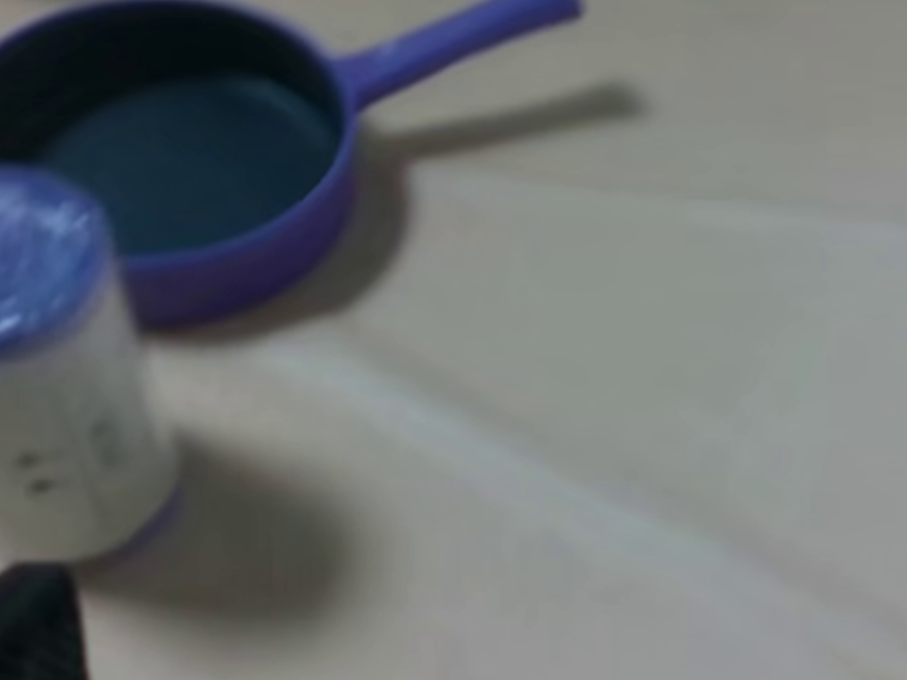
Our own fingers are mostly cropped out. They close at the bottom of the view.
Query: How far is the purple pan seen at [190, 110] from the end effector fingertips? Roughly is fine. Answer in a sentence.
Result: The separation between the fingertips and the purple pan seen at [190, 110] measures 44 centimetres.
